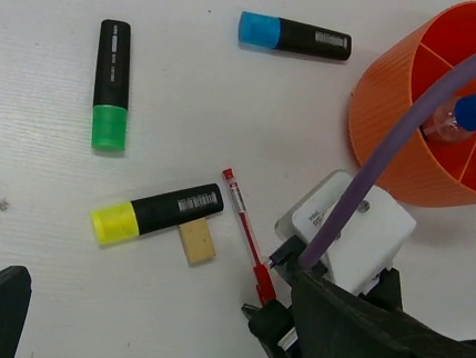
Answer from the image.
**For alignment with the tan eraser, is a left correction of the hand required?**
No

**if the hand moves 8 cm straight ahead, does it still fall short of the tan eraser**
Yes

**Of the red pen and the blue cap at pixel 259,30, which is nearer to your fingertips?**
The red pen

